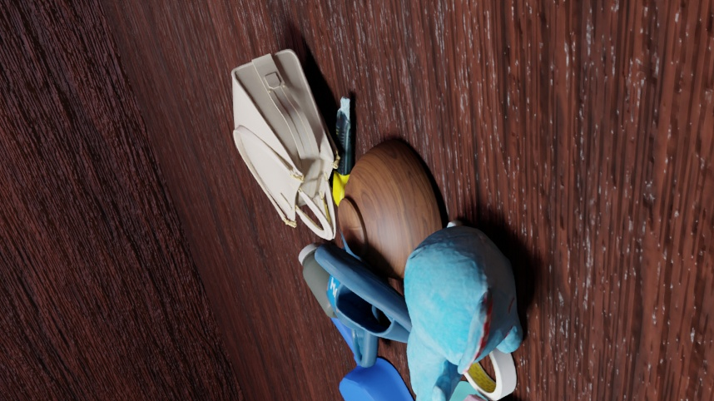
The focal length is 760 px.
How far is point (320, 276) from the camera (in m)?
1.057
